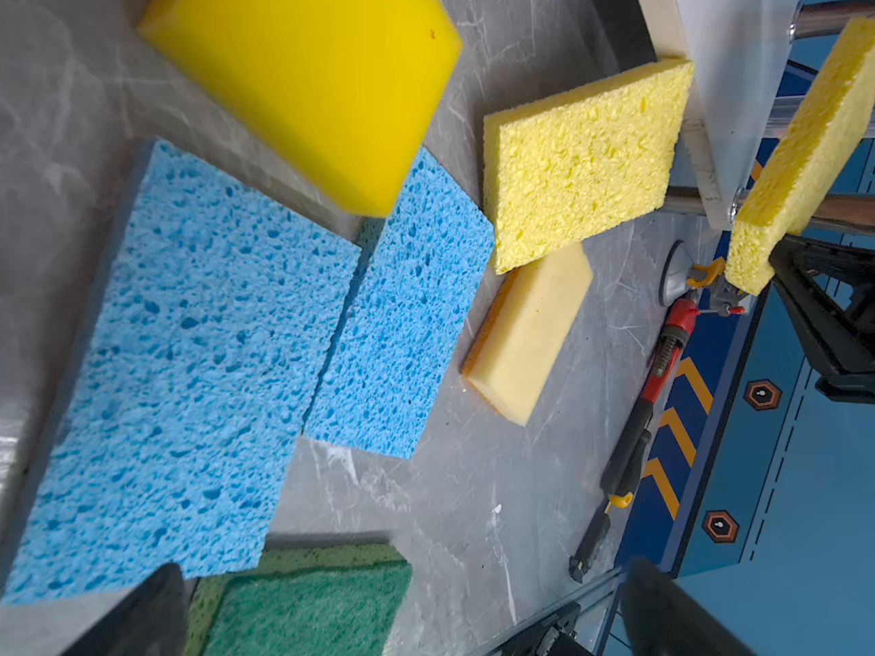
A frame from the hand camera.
Prompt: Can you tell me the distance from the gripper's fingers to the bright yellow sponge at (828, 126)? Tell me briefly.
Response: Estimated at 30.6 centimetres.

Prompt: Can you tell me the distance from the gripper's fingers to the green sponge at (288, 625)? Tell me briefly.
Response: Estimated at 12.4 centimetres.

Prompt: Can you tell me the distance from the gripper's fingers to the yellow foam sponge at (579, 149)? Tell me briefly.
Response: Estimated at 21.0 centimetres.

